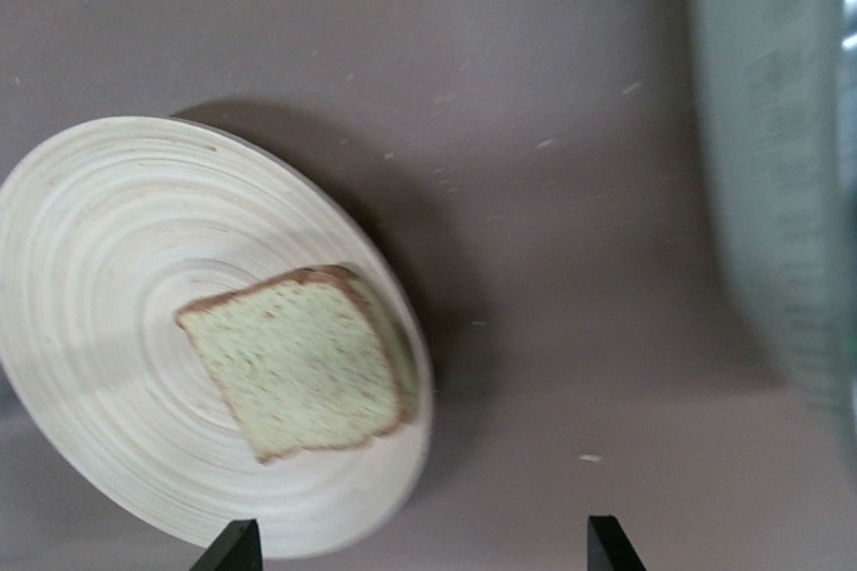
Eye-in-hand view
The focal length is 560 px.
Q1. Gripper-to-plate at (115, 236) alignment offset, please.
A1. Left 200 mm / up 93 mm.

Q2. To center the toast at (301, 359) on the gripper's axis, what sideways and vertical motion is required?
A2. Left 88 mm / up 17 mm.

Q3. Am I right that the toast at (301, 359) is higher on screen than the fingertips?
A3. Yes.

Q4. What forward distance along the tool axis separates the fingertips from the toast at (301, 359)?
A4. 189 mm.

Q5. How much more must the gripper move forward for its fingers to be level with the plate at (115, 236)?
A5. 187 mm.

